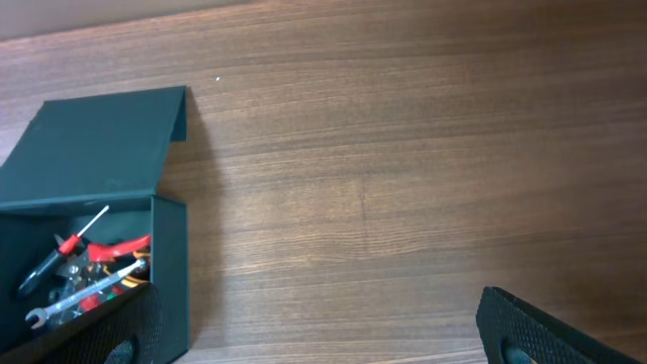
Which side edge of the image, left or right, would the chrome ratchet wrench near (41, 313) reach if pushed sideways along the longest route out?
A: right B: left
A
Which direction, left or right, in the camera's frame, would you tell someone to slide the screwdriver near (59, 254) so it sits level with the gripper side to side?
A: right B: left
A
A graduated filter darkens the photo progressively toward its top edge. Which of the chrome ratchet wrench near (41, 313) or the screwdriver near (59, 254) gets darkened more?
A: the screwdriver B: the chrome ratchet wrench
A
